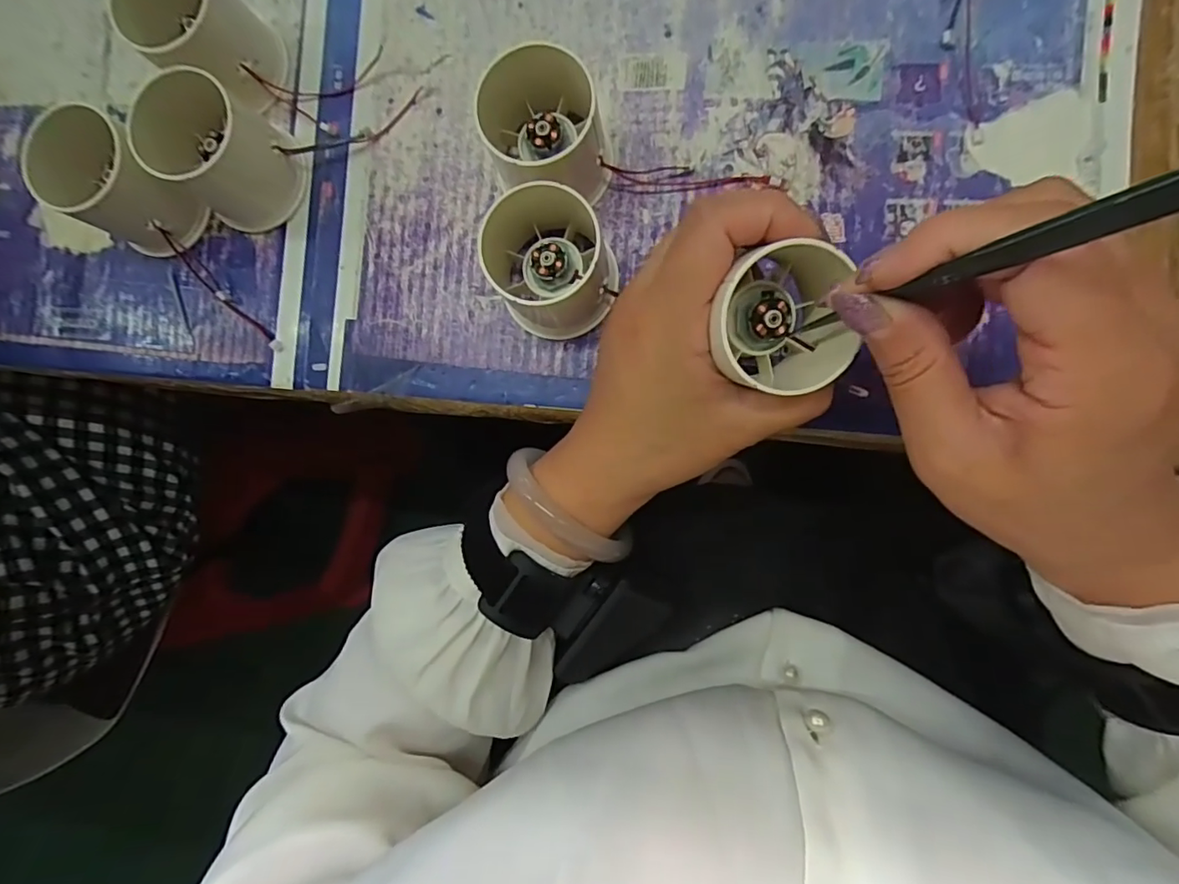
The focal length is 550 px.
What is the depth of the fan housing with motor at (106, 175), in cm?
27.3
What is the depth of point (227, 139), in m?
0.241
